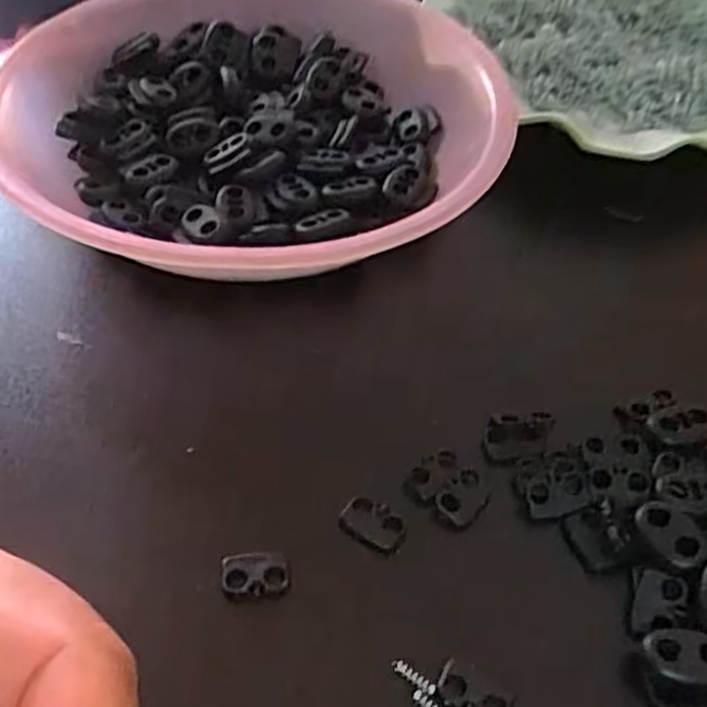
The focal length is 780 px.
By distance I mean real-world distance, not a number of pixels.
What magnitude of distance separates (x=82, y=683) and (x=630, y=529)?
0.156 m

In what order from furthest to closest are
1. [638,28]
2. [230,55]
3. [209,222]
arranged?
[638,28] > [230,55] > [209,222]

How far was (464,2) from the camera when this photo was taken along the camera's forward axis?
1.309ft

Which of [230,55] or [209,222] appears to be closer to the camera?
[209,222]

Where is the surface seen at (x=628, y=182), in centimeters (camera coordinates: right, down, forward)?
(10.5, -6.5, 31.6)

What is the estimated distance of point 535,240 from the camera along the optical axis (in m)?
0.324

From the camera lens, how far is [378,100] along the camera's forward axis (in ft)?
1.122

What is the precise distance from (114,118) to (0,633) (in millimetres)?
249

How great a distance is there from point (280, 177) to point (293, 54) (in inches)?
3.15

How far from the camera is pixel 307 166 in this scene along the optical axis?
302 mm

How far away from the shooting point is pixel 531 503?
224 mm

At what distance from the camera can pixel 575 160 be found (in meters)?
0.314

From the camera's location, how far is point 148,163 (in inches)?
11.93

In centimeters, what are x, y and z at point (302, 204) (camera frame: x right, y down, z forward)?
(-1.9, -5.3, 29.1)

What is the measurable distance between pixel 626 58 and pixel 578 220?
0.106 m

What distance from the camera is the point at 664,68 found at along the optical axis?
359 millimetres

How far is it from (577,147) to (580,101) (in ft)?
0.196

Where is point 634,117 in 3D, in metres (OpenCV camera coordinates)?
(0.119, -0.099, 0.353)

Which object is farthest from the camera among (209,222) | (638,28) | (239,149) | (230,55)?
(638,28)

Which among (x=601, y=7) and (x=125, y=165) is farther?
(x=601, y=7)

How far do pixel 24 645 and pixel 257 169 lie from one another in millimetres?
218

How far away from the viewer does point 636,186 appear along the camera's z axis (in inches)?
12.47

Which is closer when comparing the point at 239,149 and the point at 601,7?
the point at 239,149
